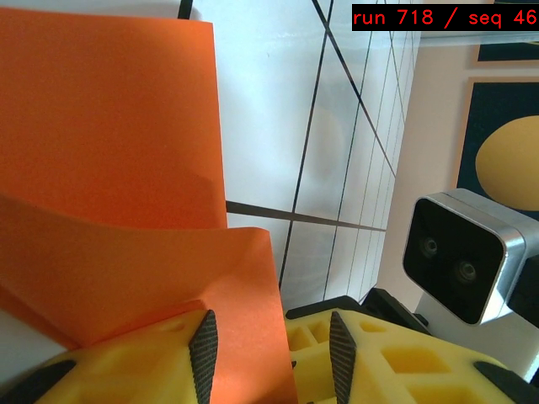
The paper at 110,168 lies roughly 0.059 meters from the fingertips.
